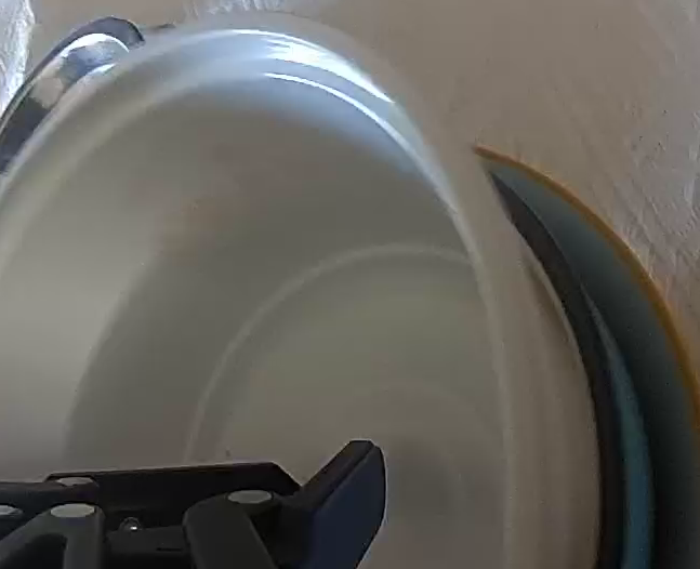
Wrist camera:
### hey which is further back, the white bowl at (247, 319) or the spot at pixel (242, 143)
The white bowl at (247, 319)

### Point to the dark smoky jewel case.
Not found

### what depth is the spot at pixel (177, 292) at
16.1 cm

